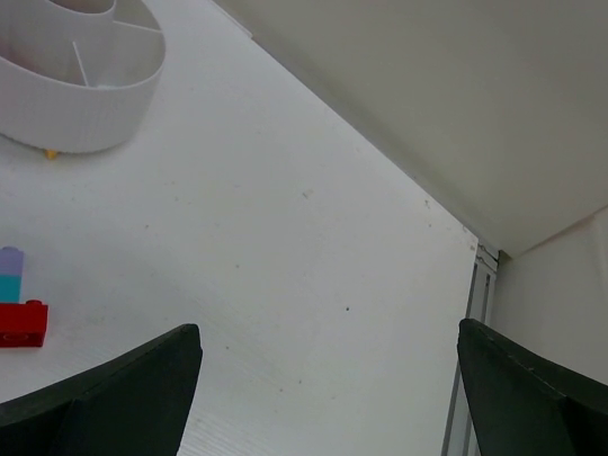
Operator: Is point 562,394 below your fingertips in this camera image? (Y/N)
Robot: Y
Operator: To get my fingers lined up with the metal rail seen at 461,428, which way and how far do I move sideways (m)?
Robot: right by 0.141 m
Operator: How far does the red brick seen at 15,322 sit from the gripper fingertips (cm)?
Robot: 24.0 cm
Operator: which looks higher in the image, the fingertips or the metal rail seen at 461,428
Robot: the fingertips
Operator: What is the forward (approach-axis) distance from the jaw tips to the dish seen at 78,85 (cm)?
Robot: 21.4 cm
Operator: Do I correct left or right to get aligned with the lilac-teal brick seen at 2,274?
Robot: left
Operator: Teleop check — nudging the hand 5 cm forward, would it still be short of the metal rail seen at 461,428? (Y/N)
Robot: Y
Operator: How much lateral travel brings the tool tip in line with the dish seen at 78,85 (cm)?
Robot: left by 17.7 cm
